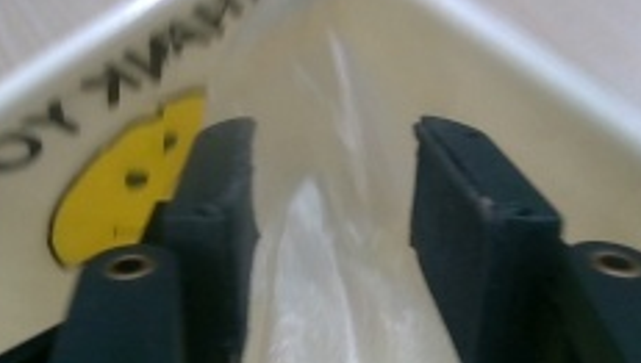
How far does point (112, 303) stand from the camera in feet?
0.21

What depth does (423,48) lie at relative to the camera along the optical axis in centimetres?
17.3

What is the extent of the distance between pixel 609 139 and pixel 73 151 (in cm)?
14.5

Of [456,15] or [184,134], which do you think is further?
[184,134]

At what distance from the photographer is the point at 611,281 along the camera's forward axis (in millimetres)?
68

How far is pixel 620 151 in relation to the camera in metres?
0.14

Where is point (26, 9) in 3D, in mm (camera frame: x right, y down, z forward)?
(-187, -109, 362)

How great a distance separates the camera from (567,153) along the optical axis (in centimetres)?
15.7

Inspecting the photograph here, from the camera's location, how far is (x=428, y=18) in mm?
165

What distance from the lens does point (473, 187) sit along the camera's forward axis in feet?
0.27

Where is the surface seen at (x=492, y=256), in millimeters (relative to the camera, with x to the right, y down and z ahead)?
(20, 9, 75)

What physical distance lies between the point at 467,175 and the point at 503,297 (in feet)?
0.05

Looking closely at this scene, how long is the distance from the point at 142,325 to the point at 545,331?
4.8cm

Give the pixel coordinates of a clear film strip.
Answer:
(317, 342)

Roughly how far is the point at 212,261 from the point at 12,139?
4.33 inches

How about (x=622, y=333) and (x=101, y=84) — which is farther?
(x=101, y=84)

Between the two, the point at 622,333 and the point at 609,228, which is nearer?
the point at 622,333

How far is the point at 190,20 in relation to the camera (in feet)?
0.57
